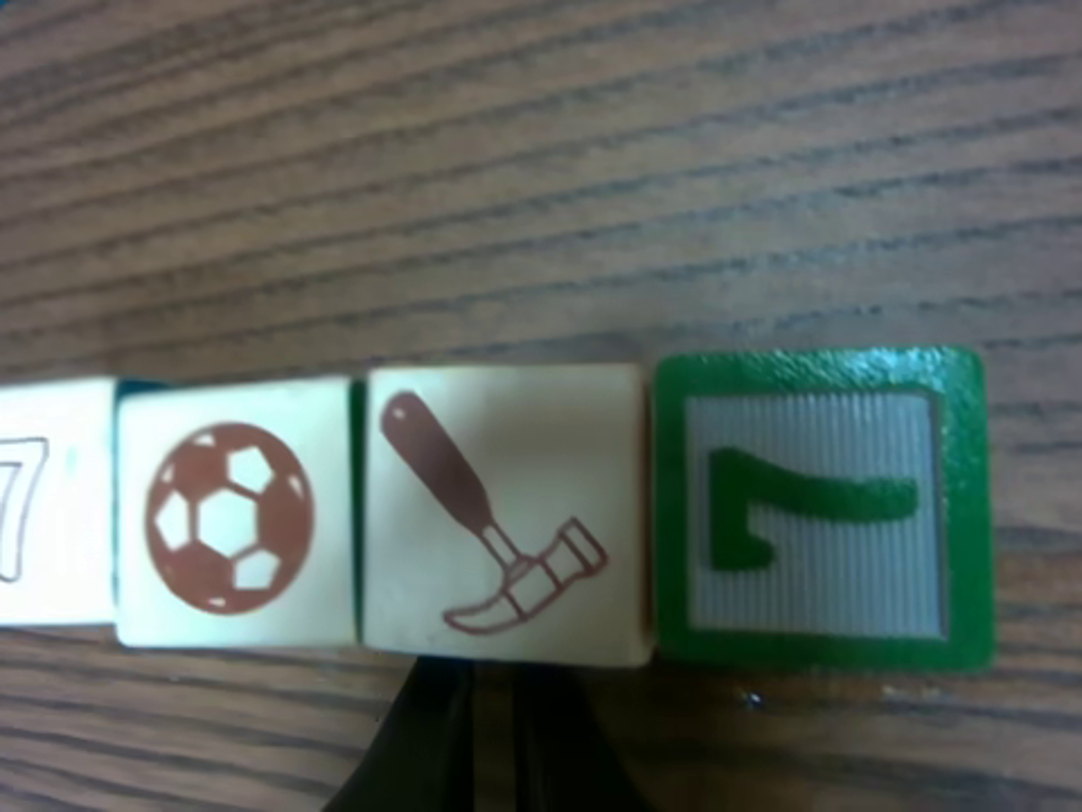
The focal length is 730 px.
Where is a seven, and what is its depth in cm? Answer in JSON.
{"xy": [14, 454], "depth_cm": 8.9}
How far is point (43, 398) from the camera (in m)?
0.089
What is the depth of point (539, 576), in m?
0.074
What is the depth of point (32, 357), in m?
0.126
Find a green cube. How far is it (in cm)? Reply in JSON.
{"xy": [821, 447], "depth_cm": 6.9}
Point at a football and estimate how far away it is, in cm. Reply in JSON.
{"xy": [231, 497], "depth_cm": 8.2}
